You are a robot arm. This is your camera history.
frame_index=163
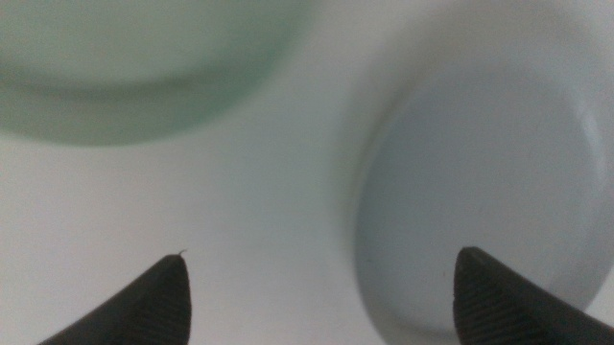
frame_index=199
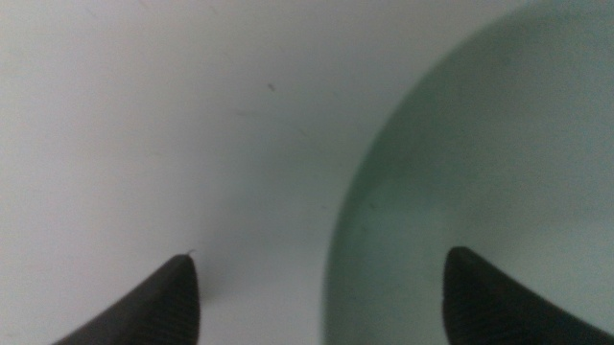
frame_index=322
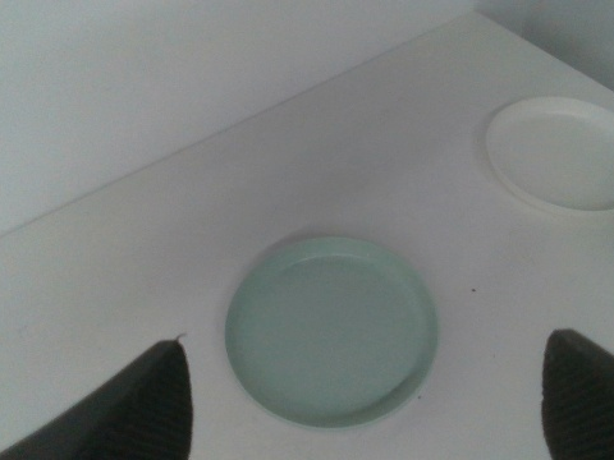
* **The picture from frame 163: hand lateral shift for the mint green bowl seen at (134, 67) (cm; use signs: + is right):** -7.6
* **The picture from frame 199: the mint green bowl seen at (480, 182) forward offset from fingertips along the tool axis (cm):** 4.1
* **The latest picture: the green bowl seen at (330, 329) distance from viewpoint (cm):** 53.5
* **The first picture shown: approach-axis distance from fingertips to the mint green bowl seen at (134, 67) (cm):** 8.6
